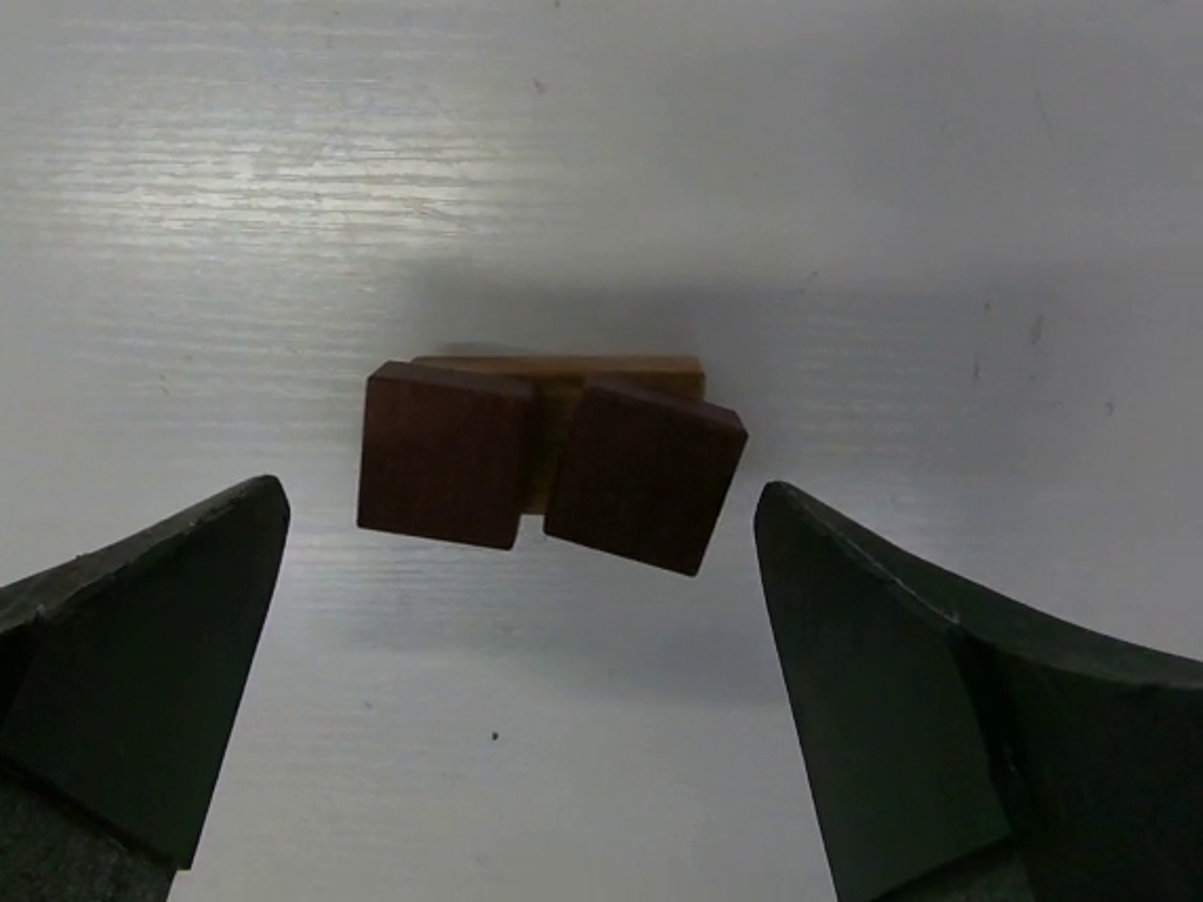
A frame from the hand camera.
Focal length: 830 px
estimated width of the dark brown cube at pixel (x=648, y=455) (inches): 1.2
est. distance the tan rectangle at pixel (x=560, y=375) to the dark brown cube at pixel (x=648, y=455) (inches): 1.0
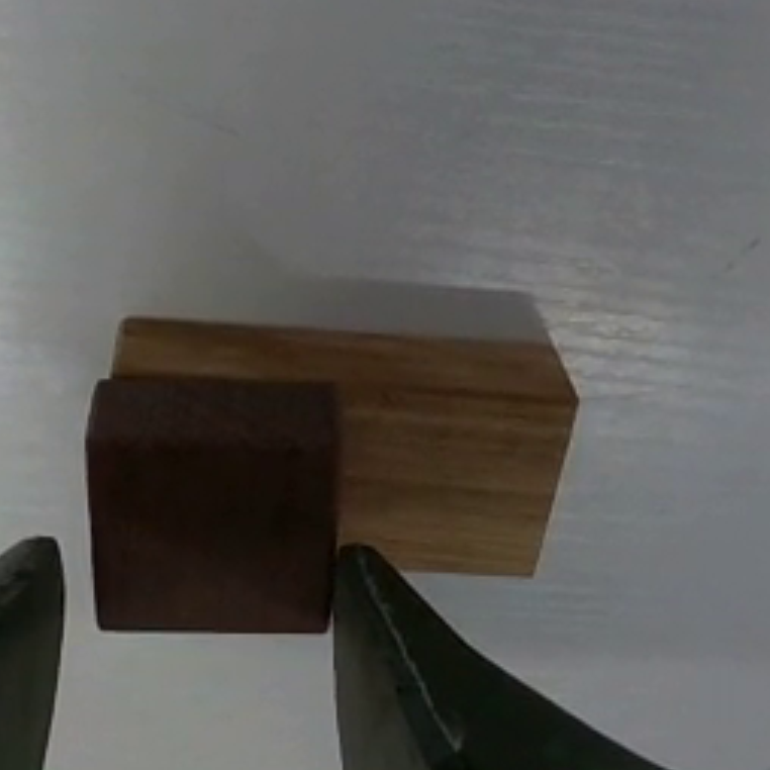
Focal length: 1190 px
estimated width of the reddish-brown block at pixel (x=207, y=474) (inches): 1.1
est. distance the tan slab at pixel (x=450, y=425) to the reddish-brown block at pixel (x=207, y=474) (inches): 1.5
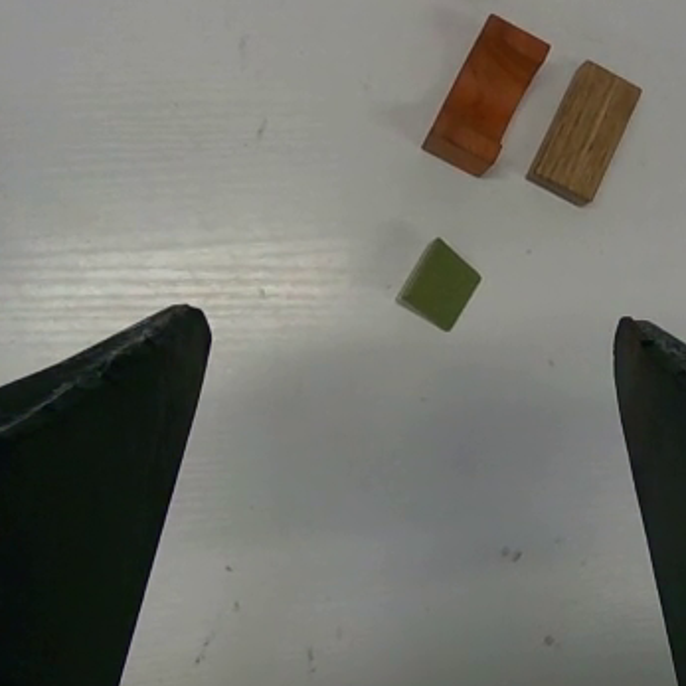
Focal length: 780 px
estimated width of the reddish-brown wooden block at pixel (x=505, y=60) (inches): 1.1
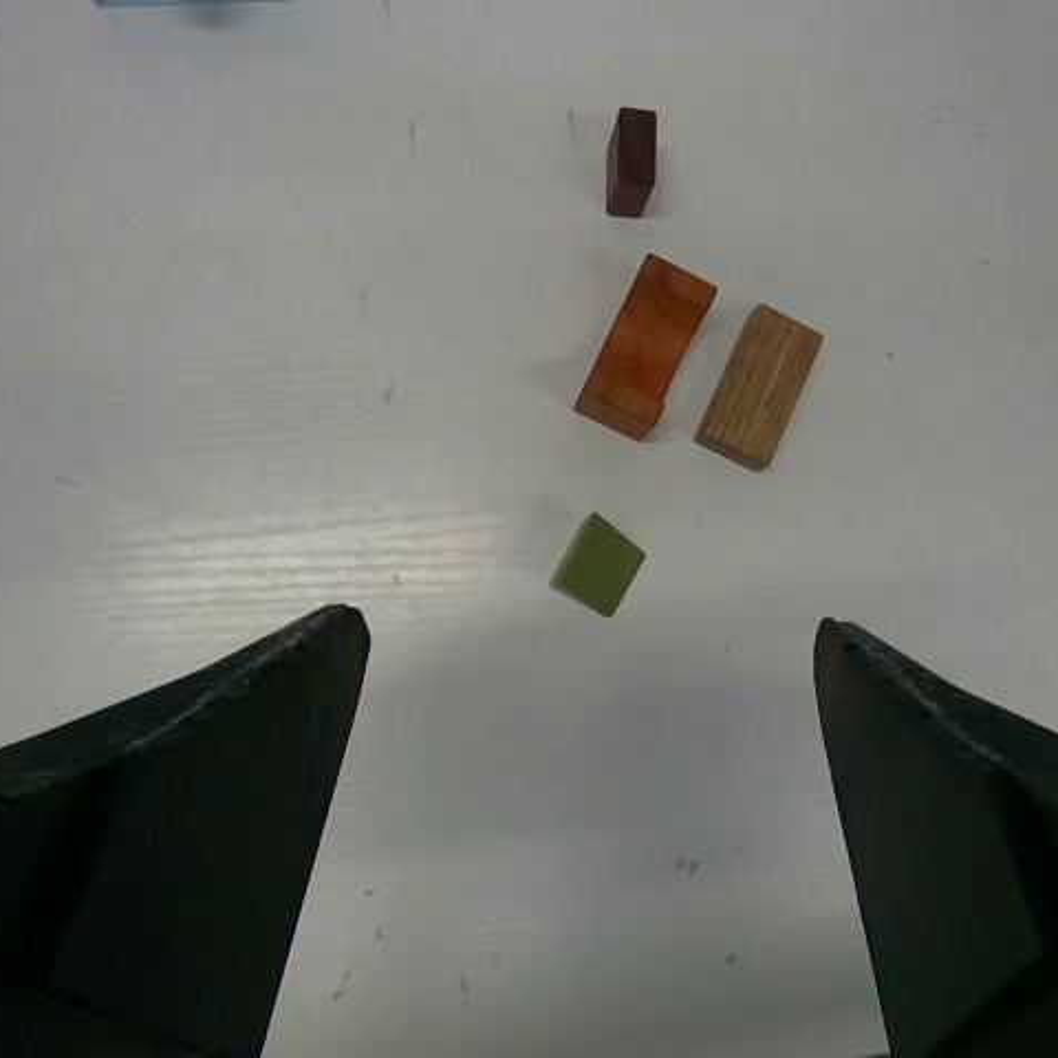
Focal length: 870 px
estimated width of the tan-brown rectangle at pixel (x=774, y=353) (inches): 1.2
